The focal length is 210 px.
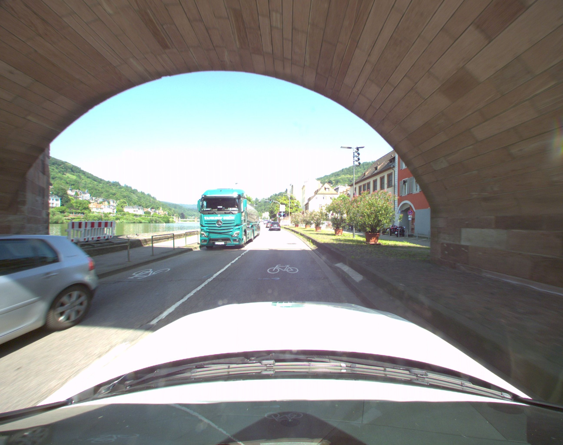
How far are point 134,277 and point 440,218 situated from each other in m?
8.74

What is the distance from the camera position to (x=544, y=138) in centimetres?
284

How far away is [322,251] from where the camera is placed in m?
10.1

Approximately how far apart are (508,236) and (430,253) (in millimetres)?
2075

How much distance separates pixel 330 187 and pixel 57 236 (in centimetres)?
7234

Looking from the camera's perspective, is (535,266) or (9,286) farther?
(535,266)

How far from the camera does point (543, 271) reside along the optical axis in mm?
3224

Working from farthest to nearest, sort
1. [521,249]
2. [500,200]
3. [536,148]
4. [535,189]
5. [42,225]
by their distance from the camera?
[42,225] → [500,200] → [521,249] → [535,189] → [536,148]

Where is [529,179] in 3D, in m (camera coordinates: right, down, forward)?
(3.77, -0.64, 3.26)

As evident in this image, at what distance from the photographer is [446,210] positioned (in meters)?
5.16

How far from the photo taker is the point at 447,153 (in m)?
4.33

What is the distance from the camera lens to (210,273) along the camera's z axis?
21.8 feet

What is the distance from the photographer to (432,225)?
5664 millimetres

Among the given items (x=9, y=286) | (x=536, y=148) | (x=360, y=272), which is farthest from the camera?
(x=360, y=272)

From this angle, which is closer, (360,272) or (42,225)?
(360,272)

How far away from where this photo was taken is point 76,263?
11.1 ft

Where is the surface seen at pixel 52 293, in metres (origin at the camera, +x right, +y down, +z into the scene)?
(-3.24, 0.99, 2.93)

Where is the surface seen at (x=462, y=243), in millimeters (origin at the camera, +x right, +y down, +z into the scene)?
(3981, 486, 4737)

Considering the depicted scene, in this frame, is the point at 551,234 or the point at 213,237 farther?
the point at 213,237

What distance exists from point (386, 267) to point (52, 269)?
6.13m

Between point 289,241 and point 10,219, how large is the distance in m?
13.6

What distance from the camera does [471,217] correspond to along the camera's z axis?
450 cm

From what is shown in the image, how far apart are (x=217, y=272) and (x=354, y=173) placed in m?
12.7
